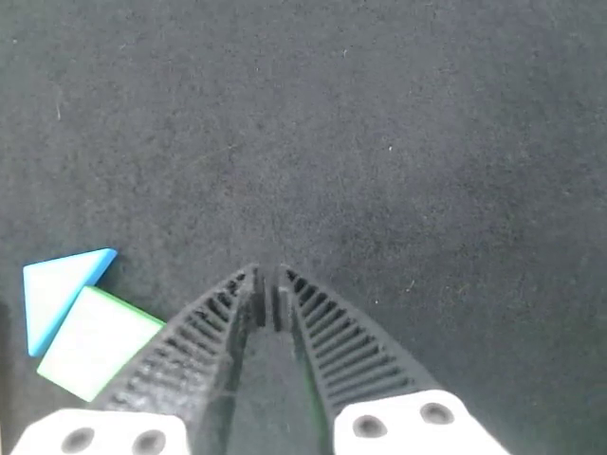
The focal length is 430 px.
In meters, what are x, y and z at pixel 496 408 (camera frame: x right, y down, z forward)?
(0.071, 0.067, 0.155)

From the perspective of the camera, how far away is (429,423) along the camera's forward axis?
0.076 m

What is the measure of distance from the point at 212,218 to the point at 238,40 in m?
0.079

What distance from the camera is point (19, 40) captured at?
0.637ft

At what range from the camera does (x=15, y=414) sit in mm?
165

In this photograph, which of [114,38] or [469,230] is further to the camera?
[114,38]

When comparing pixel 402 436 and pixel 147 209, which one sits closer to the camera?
pixel 402 436

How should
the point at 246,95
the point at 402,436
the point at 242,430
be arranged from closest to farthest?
the point at 402,436 → the point at 242,430 → the point at 246,95

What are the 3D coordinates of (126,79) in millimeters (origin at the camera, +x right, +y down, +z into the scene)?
(-74, -61, 187)

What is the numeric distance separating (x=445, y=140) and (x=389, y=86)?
0.106 feet

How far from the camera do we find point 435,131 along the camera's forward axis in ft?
0.572

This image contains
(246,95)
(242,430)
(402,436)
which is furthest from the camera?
(246,95)

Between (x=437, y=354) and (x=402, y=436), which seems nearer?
(x=402, y=436)

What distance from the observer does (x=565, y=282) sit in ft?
0.528

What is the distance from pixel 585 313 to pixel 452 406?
0.112m

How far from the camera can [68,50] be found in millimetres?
191

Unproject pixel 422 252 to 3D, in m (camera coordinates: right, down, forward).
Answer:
(0.048, 0.012, 0.166)

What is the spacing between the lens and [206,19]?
190 millimetres

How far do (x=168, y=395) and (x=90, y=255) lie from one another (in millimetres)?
103

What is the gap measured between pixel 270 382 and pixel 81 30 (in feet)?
0.565

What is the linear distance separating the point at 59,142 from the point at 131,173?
0.035m

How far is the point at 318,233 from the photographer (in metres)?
0.170

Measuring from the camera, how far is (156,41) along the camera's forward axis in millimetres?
190
